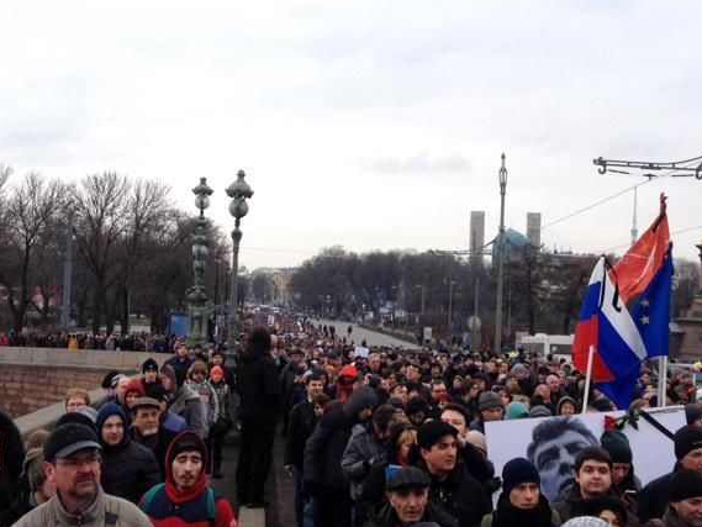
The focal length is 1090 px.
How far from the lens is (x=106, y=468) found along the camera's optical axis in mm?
6614

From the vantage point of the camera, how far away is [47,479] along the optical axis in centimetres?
524

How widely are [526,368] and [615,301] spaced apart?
6.34 m

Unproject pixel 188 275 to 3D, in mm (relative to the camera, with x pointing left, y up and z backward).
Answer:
(10937, -830, -73816)

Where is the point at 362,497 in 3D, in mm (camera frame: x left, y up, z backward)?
(-59, -1233, -5779)

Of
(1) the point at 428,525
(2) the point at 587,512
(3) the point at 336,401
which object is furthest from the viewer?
(3) the point at 336,401

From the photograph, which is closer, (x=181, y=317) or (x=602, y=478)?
(x=602, y=478)

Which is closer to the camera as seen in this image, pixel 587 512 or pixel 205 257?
pixel 587 512

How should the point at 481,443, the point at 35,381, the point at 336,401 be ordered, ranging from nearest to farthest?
the point at 481,443
the point at 336,401
the point at 35,381

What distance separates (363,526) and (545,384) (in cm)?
931

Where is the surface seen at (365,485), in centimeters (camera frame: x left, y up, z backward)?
(-8, -118, -583)

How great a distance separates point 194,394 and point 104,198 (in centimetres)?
6304

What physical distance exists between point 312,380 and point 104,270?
5888 cm

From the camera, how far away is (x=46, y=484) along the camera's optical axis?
534 centimetres

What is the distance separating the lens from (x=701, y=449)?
613 cm

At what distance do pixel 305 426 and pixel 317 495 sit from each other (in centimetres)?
277

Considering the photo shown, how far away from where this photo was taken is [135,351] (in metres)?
49.1

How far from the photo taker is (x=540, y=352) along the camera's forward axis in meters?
58.9

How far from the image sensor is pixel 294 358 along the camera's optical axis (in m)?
21.0

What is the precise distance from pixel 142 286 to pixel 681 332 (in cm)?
3651

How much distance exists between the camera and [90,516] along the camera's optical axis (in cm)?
452

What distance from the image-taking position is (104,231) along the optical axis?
7206 centimetres

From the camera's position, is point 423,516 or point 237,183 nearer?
point 423,516
